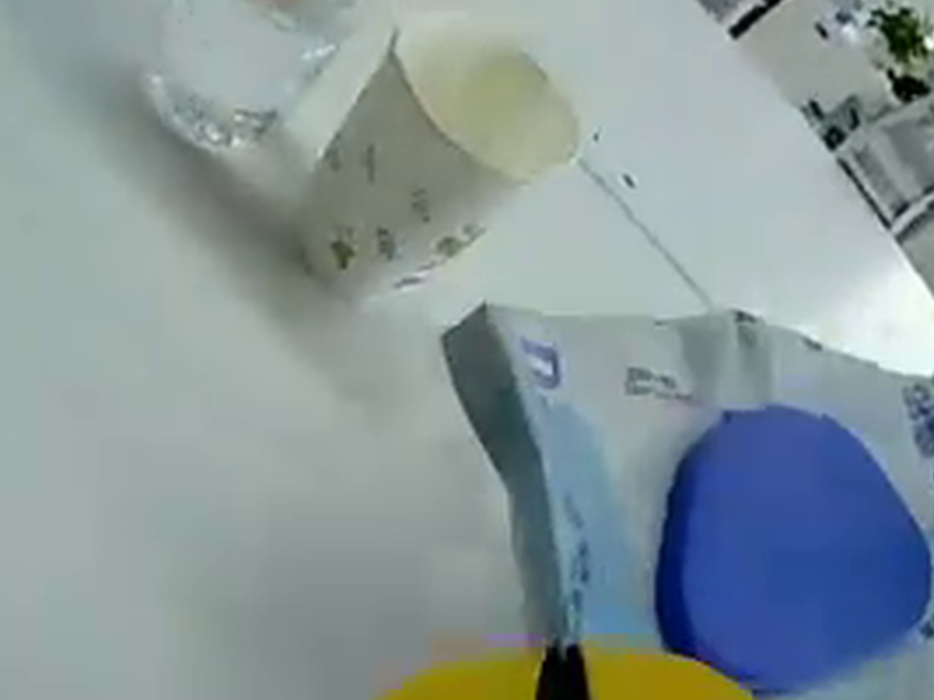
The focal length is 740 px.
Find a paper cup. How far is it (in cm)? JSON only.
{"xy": [407, 169], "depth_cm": 19.4}
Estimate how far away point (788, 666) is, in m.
0.15
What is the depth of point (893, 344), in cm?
70.2
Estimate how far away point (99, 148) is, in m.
0.19
